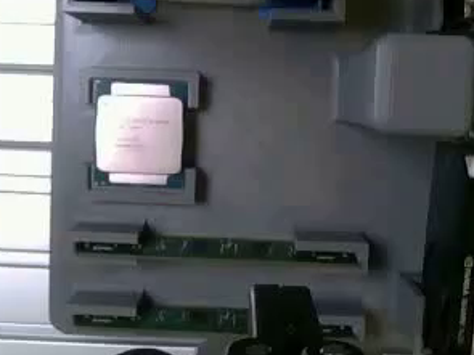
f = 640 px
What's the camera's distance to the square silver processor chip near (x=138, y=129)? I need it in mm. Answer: about 308 mm
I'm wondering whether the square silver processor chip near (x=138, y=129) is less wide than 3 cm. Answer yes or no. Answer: no
